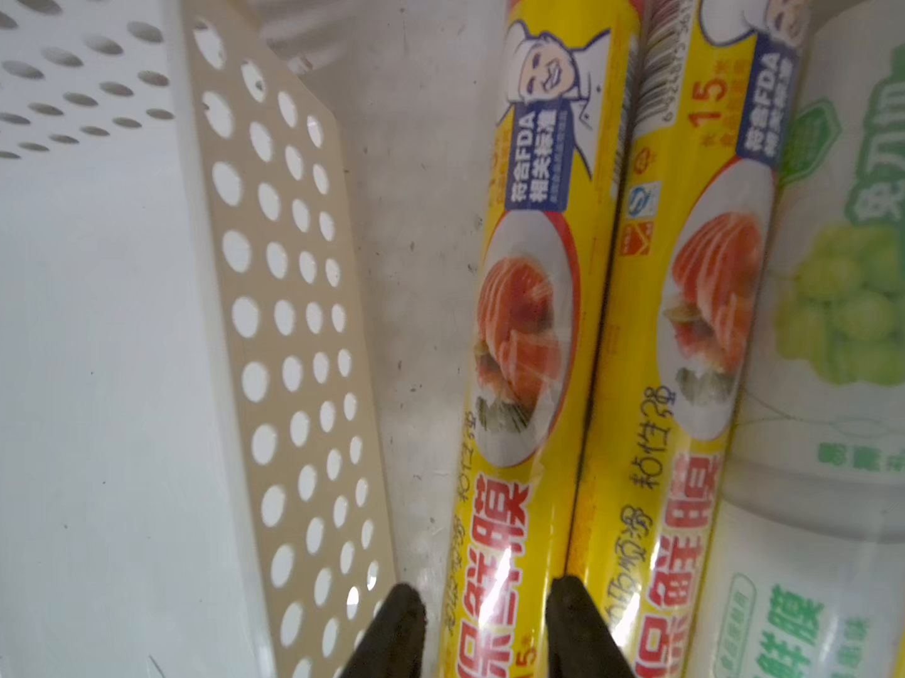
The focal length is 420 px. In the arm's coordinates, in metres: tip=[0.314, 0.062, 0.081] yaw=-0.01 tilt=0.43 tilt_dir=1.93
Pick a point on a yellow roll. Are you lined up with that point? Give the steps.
Yellow roll: at (516, 339)
Spot straight below the gripper: (491, 544)
Offset right in the picture ≈ 0.007 m
Offset up in the picture ≈ 0.057 m
Picture right, in the arm's axes = (cos(yaw), sin(yaw)) = (cos(-0.01), sin(-0.01)) = (1.000, -0.010)
Picture up, in the arm's axes = (-sin(yaw), cos(yaw)) = (0.010, 1.000)
Move = offset right * picture right + offset up * picture up = 0.007 * (1.000, -0.010) + 0.057 * (0.010, 1.000) = (0.008, 0.057) m
Goal = tip + move = (0.314, 0.062) + (0.008, 0.057) = (0.322, 0.119) m
Length of the move = sqrt(0.008^2 + 0.057^2) = 0.058 m
Lined up (within 0.02 m)? 0.058 >= 0.02, so no
